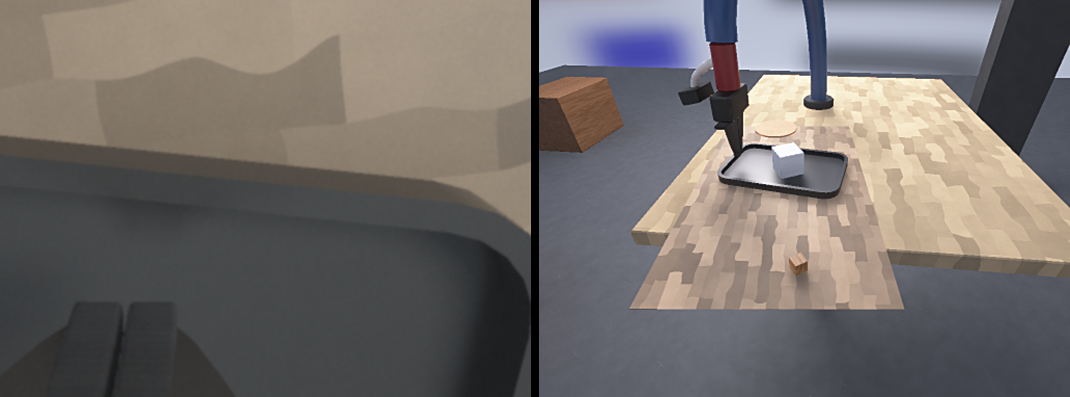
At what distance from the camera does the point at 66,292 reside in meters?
0.136

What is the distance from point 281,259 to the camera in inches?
5.43

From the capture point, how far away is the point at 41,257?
0.132m

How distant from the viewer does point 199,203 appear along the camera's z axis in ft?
0.393
